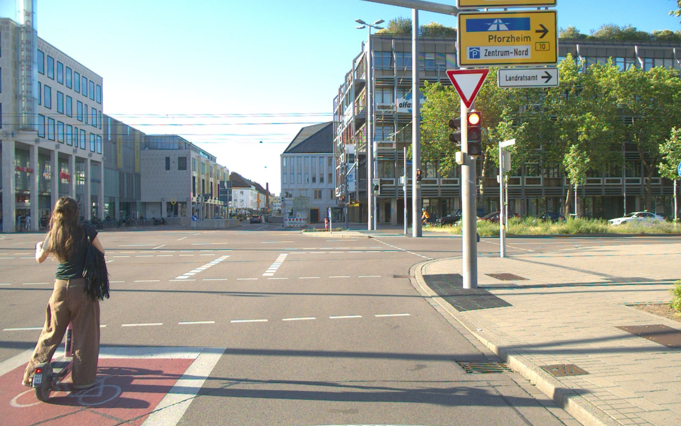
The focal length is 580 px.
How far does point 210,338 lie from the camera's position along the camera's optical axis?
6.94m

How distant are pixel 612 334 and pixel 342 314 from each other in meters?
3.63

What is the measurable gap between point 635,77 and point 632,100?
948 centimetres

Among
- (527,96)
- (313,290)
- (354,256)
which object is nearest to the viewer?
(313,290)

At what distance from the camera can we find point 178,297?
32.8ft

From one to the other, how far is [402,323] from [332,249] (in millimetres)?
14309

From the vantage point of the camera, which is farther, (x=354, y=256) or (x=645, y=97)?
(x=645, y=97)

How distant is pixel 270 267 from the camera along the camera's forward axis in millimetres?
15281

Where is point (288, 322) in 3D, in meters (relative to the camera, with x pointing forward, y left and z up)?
(7.96, 0.71, -1.43)

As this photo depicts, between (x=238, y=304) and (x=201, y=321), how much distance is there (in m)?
1.40

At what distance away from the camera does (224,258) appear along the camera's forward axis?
59.2ft

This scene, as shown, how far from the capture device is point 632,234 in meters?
30.3

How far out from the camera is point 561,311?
8422mm

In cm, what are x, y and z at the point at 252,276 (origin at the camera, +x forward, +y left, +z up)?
(1327, 200, -139)

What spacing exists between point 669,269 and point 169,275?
37.9 feet

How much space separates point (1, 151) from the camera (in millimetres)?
64696

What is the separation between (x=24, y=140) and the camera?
6334 centimetres

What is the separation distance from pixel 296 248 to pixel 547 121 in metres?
44.1

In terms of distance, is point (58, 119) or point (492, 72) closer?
point (492, 72)

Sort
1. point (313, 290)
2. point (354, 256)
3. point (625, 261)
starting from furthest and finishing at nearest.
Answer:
point (354, 256), point (625, 261), point (313, 290)

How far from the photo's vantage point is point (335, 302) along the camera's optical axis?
9746mm

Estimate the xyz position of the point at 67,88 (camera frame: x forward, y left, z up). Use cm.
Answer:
(7428, 3472, 1507)

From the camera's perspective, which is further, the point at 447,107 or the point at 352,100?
the point at 352,100
